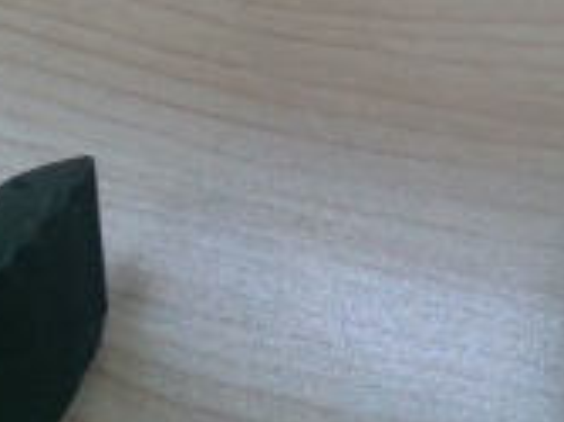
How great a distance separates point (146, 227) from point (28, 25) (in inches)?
1.82

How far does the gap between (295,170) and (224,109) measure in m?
0.02

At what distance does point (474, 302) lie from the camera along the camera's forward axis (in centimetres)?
10.5

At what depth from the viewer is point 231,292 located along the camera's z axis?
0.11 meters

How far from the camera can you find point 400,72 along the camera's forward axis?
12.2cm

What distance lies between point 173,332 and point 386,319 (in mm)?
30

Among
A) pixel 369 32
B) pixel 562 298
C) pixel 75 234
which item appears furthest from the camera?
pixel 369 32

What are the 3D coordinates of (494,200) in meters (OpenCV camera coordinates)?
(0.033, -0.002, 0.111)

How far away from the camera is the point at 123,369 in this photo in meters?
0.10

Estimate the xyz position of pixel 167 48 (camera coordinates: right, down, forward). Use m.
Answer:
(-0.020, -0.028, 0.126)

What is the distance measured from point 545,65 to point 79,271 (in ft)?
0.27

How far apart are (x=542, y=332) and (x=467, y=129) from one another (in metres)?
0.03

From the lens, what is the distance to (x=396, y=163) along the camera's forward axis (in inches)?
4.51

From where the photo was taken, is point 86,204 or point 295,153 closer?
point 86,204

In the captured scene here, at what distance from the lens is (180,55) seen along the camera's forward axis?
12.5cm

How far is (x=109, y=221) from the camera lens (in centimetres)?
11.3

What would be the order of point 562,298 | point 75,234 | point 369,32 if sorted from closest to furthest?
1. point 75,234
2. point 562,298
3. point 369,32

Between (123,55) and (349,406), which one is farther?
(123,55)

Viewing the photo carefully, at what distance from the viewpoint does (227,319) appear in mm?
106

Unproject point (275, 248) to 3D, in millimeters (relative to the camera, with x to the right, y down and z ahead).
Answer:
(-1, 5, 110)

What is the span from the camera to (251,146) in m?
0.12

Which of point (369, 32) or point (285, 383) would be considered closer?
point (285, 383)
